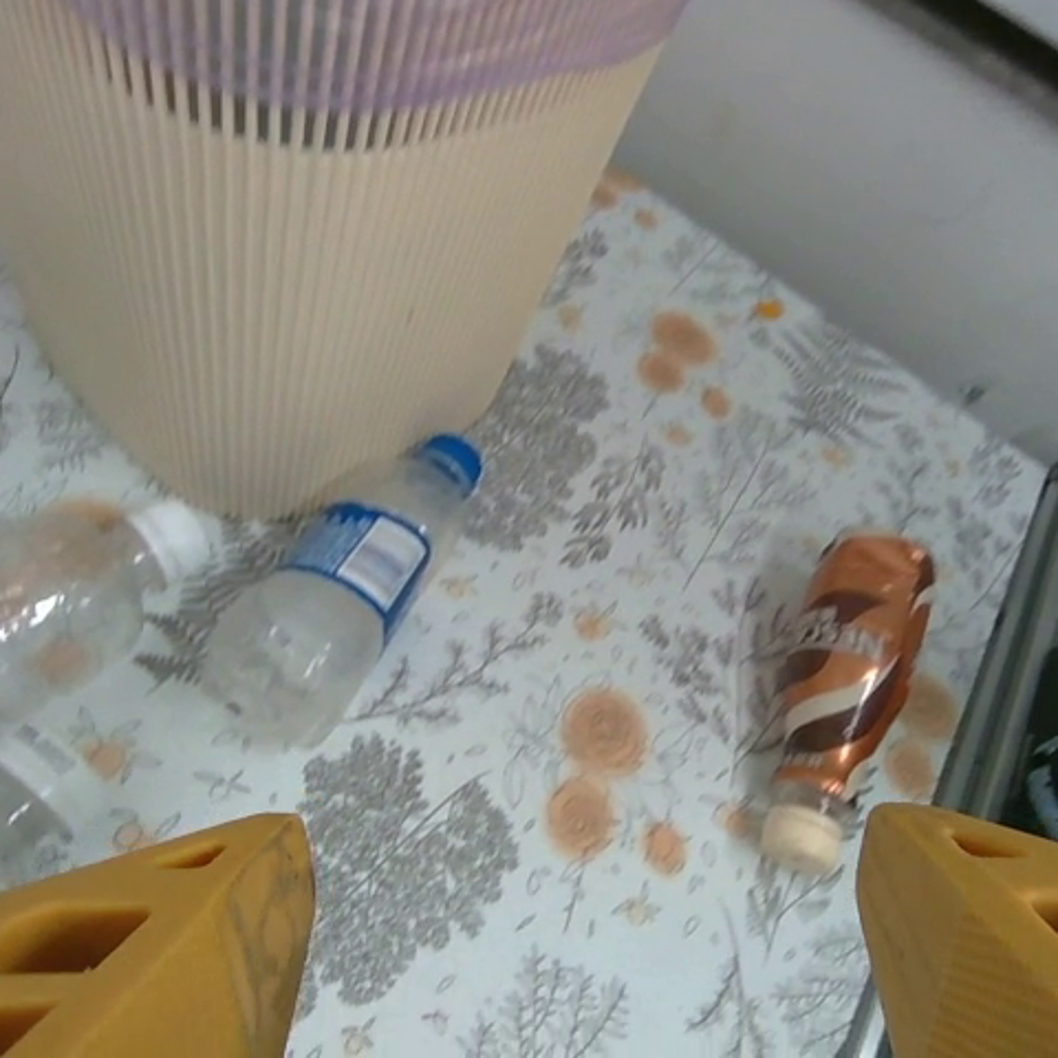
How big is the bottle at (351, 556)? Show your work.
True size: about 14.6 cm
Edges: (241, 728), (425, 443)
Size in the image = sqrt((425 - 241)^2 + (728 - 443)^2) = 339 px
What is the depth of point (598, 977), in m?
0.33
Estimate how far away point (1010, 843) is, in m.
0.08
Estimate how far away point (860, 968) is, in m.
0.36
